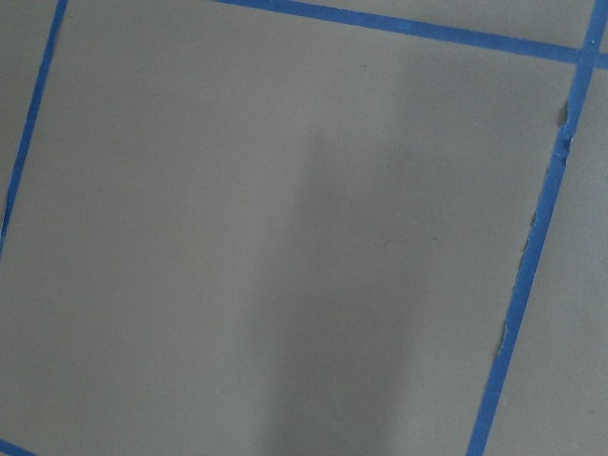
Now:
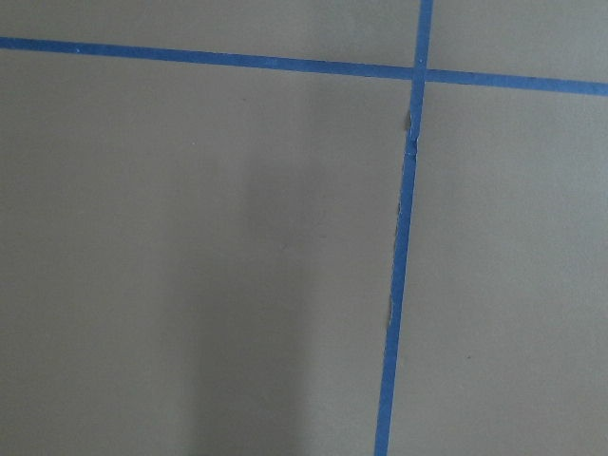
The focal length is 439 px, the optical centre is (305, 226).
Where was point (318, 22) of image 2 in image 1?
out of view
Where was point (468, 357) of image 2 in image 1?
[591, 412]
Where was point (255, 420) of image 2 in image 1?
[322, 429]
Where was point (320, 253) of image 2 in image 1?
[427, 257]
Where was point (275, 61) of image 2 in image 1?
[409, 25]
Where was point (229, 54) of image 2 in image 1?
[356, 12]
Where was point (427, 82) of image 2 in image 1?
[596, 69]
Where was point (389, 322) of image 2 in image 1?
[497, 352]
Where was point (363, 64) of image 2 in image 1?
[517, 38]
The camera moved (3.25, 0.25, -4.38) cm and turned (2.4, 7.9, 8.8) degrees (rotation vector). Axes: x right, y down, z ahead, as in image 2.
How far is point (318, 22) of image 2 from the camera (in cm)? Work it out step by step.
Same point in image 1: out of view, so can't triangulate
Depth ≈ 35.8 cm
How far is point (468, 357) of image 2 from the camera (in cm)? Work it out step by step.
Same point in image 1: (591, 412)
Lens distortion: small
With the camera's turn undone = (591, 412) rotated by (-2.4, -7.9, -8.8) degrees = (539, 379)
Parallax in x = 539 - 468 = 71 px
Pixels from centre = 539 - 305 = 234 px
Depth = (focal length * move right - pixels from centre * move ahead) / parallax = (439 * 3.25 - 234 * (-4.38)) / 71 = (1426.75 - (-1024.92)) / 71 = 2451.67 / 71 = 34.5 cm
